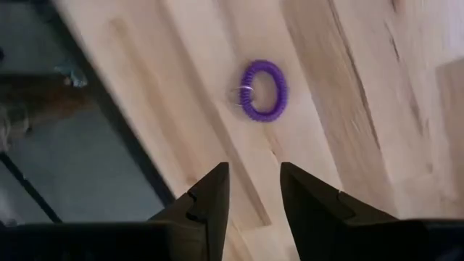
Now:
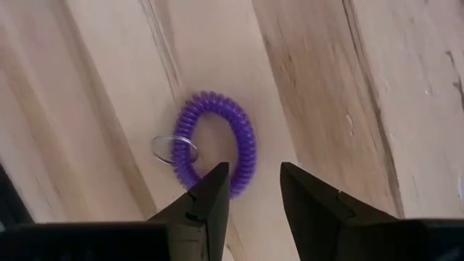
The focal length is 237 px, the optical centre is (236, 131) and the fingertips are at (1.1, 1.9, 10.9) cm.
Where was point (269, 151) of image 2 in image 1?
[294, 93]
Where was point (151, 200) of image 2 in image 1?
[227, 134]
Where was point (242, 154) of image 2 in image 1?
[279, 95]
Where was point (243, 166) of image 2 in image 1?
[281, 102]
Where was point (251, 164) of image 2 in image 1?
[285, 100]
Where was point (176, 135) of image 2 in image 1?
[241, 85]
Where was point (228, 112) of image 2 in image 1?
[271, 70]
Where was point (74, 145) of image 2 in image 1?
[176, 104]
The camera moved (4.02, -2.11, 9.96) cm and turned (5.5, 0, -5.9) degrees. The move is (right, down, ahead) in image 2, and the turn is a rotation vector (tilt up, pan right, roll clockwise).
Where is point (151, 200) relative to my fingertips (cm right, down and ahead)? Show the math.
In image 1: (227, 134)
Lens distortion: small
Without the rotation = (227, 134) rotated by (-5.5, 0, 5.9) degrees = (226, 156)
Shift in x = 226 - 151 = 75 px
Pixels from centre = 226 - 236 = -10 px
Depth = (focal length × move right - pixels from centre × move ahead) / shift = (237 × 4.02 - (-10) × 9.96) / 75 = (952.74 - (-99.6)) / 75 = 1052.34 / 75 = 14.0 cm
Right of the camera = (x - centre x) × depth / focal length = (151 - 236) × 14.0 / 237 = -5.0 cm
Down from the camera = (y - centre y) × depth / focal length = (200 - 131) × 14.0 / 237 = 4.1 cm
From the fingertips = (right, down, depth) - fingertips = (-5.0, 4.1, 14.0) - (1.1, 1.9, 10.9) = (-6.1, 2.2, 3.1) cm
Would closing now pinch that exact spot? no
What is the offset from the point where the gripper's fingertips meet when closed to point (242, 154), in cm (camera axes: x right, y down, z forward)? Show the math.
In image 1: (279, 95)
Lens distortion: small
Without the rotation = (279, 95) rotated by (-5.5, 0, 5.9) degrees = (281, 123)
Shift in x = 281 - 242 = 39 px
Pixels from centre = 281 - 236 = 45 px
Depth = (focal length × move right - pixels from centre × move ahead) / shift = (237 × 4.02 - 45 × 9.96) / 39 = (952.74 - 448.2) / 39 = 504.54 / 39 = 12.9 cm
Right of the camera = (x - centre x) × depth / focal length = (242 - 236) × 12.9 / 237 = 0.3 cm
Down from the camera = (y - centre y) × depth / focal length = (154 - 131) × 12.9 / 237 = 1.3 cm
From the fingertips = (right, down, depth) - fingertips = (0.3, 1.3, 12.9) - (1.1, 1.9, 10.9) = (-0.8, -0.6, 2.0) cm
Would closing now pinch that exact spot? no
